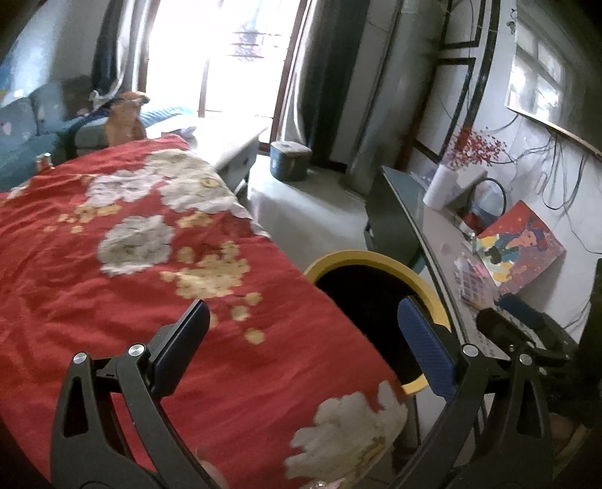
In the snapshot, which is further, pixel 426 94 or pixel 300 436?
pixel 426 94

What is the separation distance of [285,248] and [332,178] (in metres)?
1.043

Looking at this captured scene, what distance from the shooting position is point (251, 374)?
166 millimetres

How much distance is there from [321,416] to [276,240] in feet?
3.568

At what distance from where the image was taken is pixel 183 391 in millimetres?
139

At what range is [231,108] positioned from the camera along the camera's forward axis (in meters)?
1.989

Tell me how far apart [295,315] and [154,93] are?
9.115 feet

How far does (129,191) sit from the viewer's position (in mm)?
313

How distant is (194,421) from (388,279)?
1.298 feet

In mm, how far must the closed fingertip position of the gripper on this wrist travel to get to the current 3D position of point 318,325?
102

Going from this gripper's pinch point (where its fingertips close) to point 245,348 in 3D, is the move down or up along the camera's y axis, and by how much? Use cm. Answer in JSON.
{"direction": "down", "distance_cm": 6.0}

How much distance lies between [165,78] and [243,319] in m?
2.692

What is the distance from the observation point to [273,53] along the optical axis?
5.341ft

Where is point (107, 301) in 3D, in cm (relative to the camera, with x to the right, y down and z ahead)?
(-20.3, 6.4, 17.3)

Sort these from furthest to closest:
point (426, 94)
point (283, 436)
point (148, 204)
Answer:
point (426, 94) > point (148, 204) > point (283, 436)

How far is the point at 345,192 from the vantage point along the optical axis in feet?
5.941

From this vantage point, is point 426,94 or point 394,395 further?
point 426,94

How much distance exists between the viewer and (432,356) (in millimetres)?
71

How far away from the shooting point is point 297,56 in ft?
4.789

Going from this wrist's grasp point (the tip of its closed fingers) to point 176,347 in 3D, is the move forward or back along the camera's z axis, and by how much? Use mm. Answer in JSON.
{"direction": "back", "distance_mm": 58}

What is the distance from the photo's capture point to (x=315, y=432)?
132mm

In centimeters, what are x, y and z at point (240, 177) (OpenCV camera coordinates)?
(-33.8, -35.0, 124.4)

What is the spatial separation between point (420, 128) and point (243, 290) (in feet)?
6.112

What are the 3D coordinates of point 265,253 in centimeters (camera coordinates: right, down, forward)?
(-4.3, 1.7, 28.2)

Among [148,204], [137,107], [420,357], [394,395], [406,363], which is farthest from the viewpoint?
[137,107]

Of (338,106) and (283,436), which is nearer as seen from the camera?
(283,436)

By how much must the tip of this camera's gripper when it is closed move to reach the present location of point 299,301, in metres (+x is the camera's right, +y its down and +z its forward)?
(-0.001, 0.029, 0.107)
